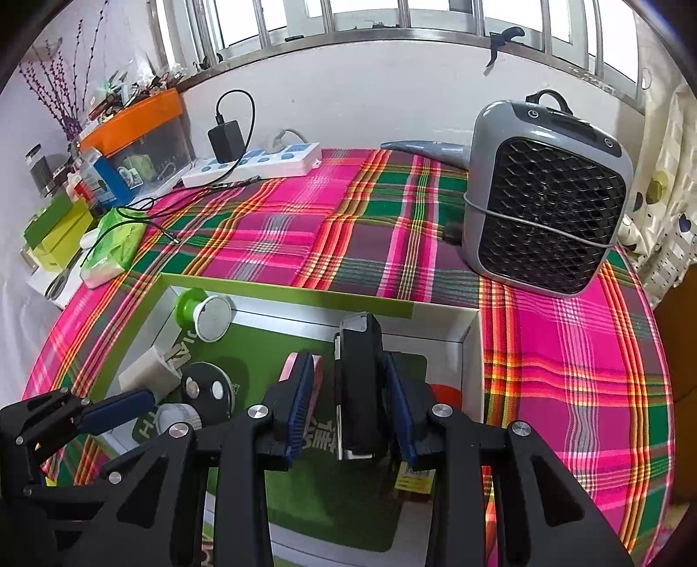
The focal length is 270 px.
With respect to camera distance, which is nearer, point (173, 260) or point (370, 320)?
point (370, 320)

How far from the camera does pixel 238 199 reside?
318 mm

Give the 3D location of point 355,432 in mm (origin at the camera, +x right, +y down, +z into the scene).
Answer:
(4, 57, 100)

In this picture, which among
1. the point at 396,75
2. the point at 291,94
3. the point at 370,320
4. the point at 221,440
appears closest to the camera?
the point at 221,440

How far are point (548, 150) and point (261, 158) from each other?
1.207 feet

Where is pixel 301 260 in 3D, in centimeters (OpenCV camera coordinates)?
(-3.8, -2.7, 22.3)

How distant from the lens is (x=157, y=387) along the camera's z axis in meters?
0.137

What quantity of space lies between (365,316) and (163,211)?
0.410 m

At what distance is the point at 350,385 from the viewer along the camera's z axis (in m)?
0.110

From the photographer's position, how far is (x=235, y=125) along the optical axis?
1.133ft

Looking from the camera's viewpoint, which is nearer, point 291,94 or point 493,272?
point 493,272

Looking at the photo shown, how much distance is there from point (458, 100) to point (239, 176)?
0.405 m

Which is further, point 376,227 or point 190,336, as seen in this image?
point 376,227

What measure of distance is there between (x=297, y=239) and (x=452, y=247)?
13.6cm

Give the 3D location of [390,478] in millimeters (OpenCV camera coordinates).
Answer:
(22, 93, 111)

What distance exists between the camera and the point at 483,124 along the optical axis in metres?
0.119

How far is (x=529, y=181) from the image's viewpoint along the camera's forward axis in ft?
0.379

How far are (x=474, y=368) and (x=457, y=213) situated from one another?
17.7 centimetres

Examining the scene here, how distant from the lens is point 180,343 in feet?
0.587

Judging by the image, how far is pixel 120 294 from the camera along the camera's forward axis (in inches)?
9.24

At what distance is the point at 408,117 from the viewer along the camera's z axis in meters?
0.416

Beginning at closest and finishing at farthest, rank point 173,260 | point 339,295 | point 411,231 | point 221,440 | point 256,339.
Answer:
point 221,440, point 339,295, point 256,339, point 411,231, point 173,260

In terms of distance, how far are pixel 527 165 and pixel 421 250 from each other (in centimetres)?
11.2
